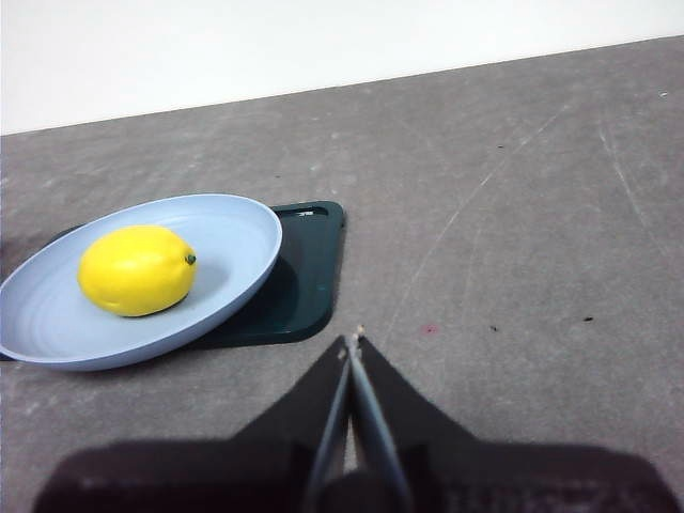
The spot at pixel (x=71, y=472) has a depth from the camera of 5.4 centimeters.
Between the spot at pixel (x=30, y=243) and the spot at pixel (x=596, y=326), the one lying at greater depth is the spot at pixel (x=30, y=243).
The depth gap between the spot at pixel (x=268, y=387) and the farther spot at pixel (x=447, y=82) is 38.5 centimeters.
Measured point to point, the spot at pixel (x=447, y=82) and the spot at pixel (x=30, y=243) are 52.8 centimeters apart.
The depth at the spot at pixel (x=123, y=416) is 27.2 centimeters.
